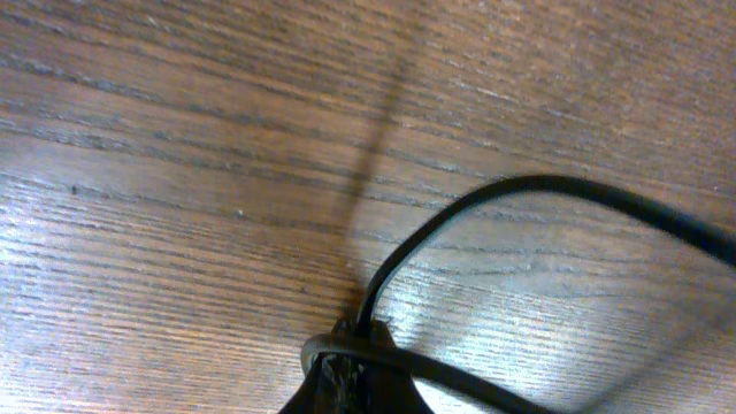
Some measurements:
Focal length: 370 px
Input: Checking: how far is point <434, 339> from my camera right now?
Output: Around 104 mm.
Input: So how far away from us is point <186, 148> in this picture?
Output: 76 mm or so.
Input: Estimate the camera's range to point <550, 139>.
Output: The depth is 92 mm.
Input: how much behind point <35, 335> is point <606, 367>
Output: Depth difference is 41 mm.
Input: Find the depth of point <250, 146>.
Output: Estimated at 78 mm.
